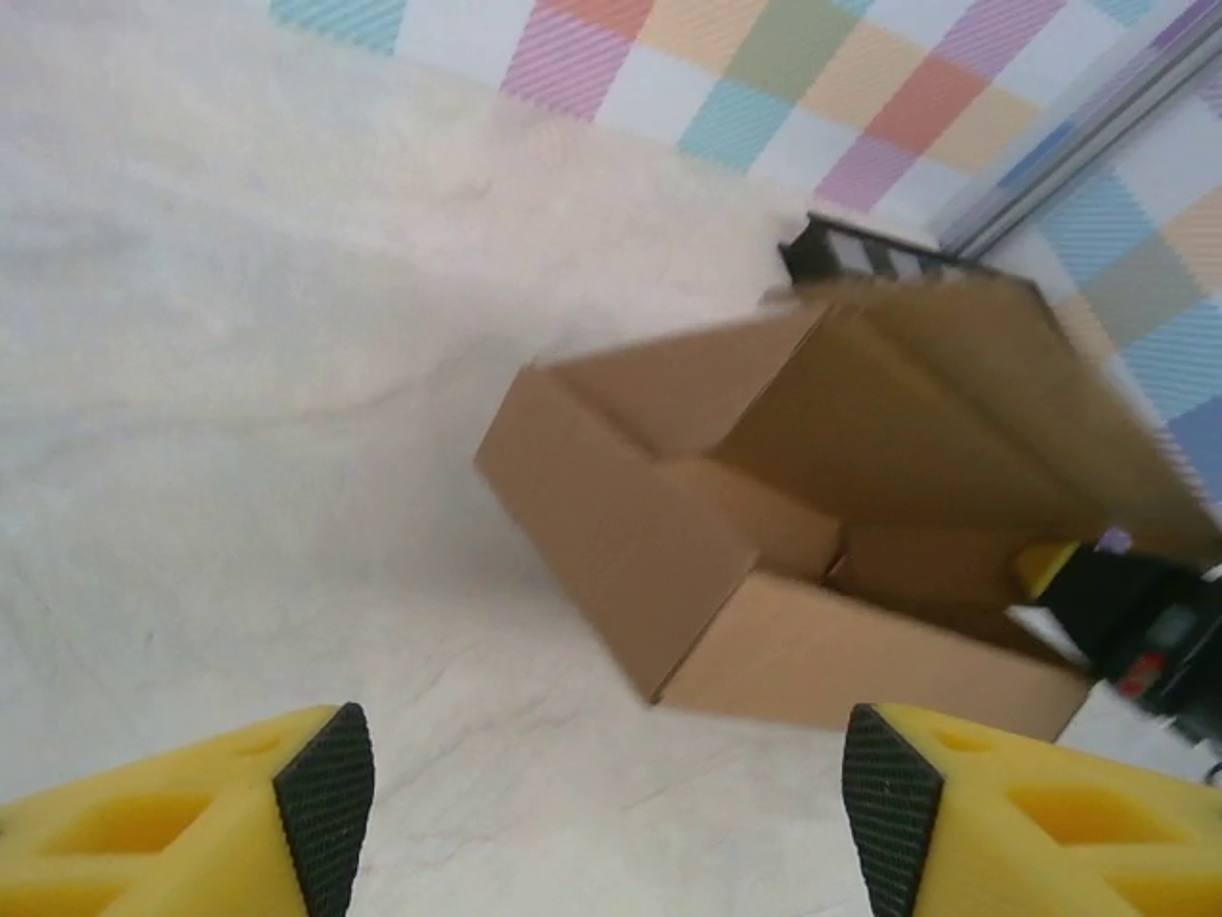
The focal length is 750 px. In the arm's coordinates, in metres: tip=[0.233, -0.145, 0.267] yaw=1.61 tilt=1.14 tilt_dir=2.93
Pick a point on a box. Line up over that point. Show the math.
Box: at (783, 507)
Where the gripper would land: (280, 911)
Error right in the image ≈ 0.225 m
Error up in the image ≈ 0.208 m
Image right, in the arm's axes = (cos(yaw), sin(yaw)) = (cos(1.61), sin(1.61)) = (-0.039, 0.999)
Image up, in the arm's axes = (-sin(yaw), cos(yaw)) = (-0.999, -0.039)
Move = error right · image right + error up · image up = 0.225 · (-0.039, 0.999) + 0.208 · (-0.999, -0.039) = (-0.217, 0.217) m
New position = tip + move = (0.233, -0.145) + (-0.217, 0.217) = (0.016, 0.072) m
Distance to move = √((-0.217)² + 0.217²) = 0.307 m
Lined up before moving (within 0.02 m)? 0.307 ≥ 0.02, so no
